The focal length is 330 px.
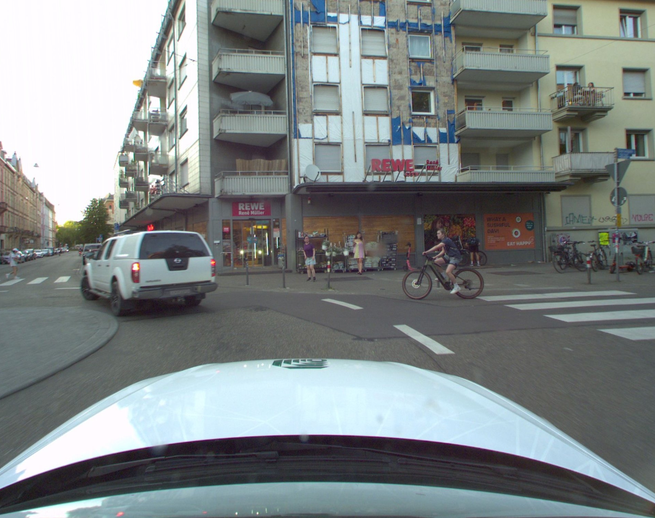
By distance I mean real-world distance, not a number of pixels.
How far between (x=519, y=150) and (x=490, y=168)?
5.65 feet

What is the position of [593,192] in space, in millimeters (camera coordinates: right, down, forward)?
(13552, -3429, 18372)

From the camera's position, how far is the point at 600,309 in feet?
23.0

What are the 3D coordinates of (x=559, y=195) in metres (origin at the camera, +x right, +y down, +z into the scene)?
(11.58, -3.26, 17.87)

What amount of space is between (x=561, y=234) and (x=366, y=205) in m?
9.94

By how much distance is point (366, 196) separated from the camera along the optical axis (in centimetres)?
1544

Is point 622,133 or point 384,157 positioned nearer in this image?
point 384,157

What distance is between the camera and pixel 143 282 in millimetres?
5972

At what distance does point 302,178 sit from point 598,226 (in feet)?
50.7

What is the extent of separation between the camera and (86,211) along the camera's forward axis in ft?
221

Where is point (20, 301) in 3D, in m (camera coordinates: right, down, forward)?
(-8.76, 1.20, 8.77)

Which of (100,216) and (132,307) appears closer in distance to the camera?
(132,307)

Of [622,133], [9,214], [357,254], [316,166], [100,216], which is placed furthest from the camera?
[100,216]

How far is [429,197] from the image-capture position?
16.0m

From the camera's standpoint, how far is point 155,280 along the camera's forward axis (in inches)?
242

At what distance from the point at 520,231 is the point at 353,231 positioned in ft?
27.6

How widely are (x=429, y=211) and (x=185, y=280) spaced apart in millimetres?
12403

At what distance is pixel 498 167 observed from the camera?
1866 cm

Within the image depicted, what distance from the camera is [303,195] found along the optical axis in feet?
48.4

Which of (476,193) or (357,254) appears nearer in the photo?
(357,254)

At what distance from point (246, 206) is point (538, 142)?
49.1 feet

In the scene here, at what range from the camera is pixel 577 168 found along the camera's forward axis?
55.6 ft

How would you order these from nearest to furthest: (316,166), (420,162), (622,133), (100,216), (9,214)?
(316,166) → (420,162) → (622,133) → (9,214) → (100,216)
